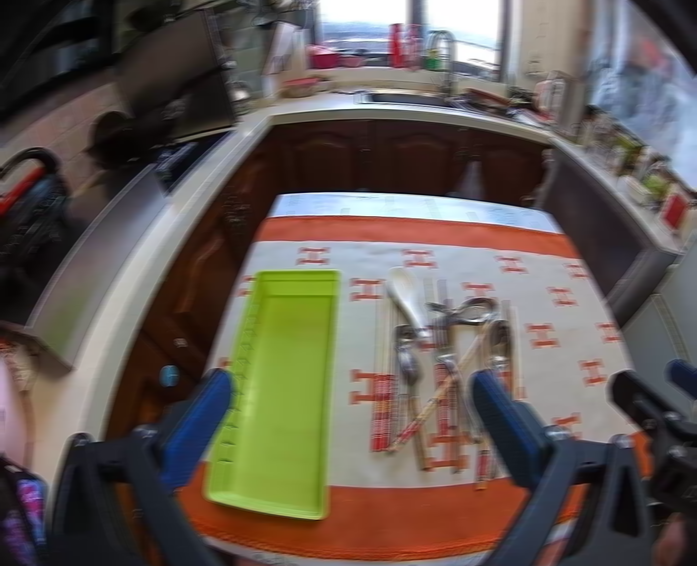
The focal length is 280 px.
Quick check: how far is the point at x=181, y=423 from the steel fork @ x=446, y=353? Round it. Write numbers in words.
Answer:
Thirty-two centimetres
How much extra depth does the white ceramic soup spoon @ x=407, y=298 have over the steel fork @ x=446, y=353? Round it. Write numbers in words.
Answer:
Six centimetres
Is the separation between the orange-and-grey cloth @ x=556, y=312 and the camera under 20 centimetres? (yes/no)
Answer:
No
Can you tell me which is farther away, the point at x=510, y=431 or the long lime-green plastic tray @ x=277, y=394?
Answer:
The long lime-green plastic tray @ x=277, y=394
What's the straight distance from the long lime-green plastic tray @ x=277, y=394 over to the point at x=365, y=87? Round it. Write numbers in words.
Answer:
One hundred forty centimetres
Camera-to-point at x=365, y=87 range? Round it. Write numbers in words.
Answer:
One hundred fifteen centimetres
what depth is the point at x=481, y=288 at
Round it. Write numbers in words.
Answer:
Forty-one centimetres
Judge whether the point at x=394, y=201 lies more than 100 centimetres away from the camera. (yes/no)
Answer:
No
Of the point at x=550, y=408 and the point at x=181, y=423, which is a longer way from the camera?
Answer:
The point at x=550, y=408
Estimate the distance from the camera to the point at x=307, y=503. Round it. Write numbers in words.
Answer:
Twenty-two centimetres
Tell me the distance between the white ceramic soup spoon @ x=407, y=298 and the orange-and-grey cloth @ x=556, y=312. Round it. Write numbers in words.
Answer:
Twenty-six centimetres
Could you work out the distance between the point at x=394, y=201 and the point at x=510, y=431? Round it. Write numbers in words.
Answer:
Fifty-six centimetres
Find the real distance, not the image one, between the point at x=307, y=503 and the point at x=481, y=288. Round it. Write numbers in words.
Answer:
Thirty-eight centimetres
